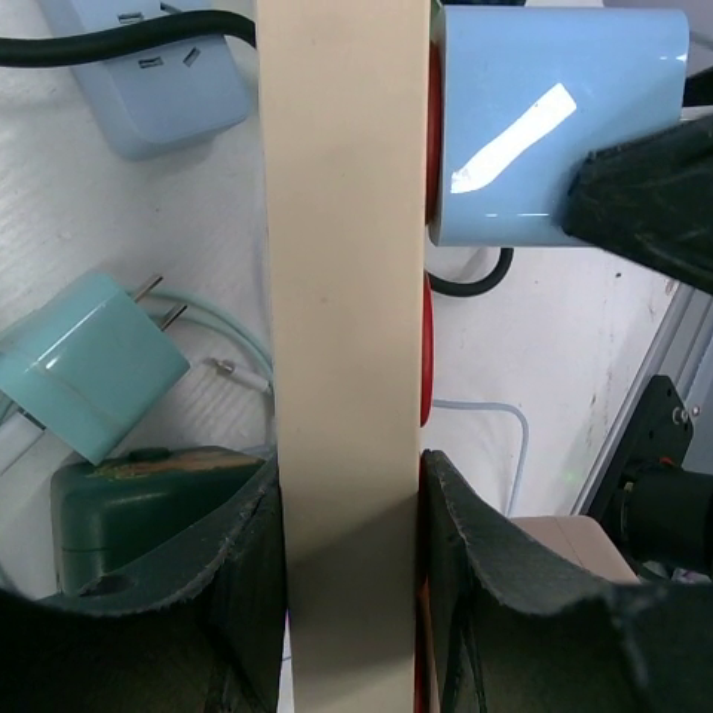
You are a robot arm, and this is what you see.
> Was the camera aimed too far left to have the socket located at [159, 100] centred?
No.
> If the image were cropped to keep only x >= width / 2, would the teal plug located at [86, 363] be cut out?
Yes.
